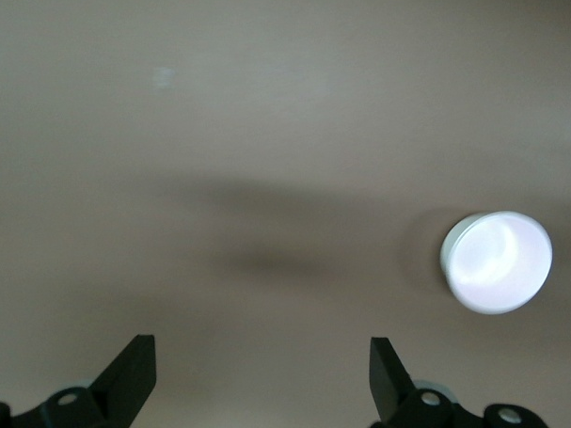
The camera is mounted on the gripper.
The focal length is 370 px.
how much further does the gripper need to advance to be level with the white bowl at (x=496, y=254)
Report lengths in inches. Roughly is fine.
11
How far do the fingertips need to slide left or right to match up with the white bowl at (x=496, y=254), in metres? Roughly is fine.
right 0.27
